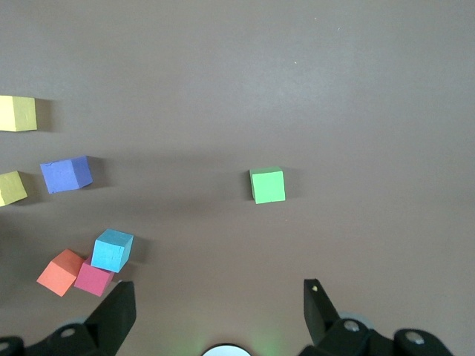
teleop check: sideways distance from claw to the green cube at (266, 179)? 0.066 meters to the right.
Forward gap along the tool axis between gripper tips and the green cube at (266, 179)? 0.392 meters.
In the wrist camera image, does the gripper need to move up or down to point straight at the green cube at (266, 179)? Up.
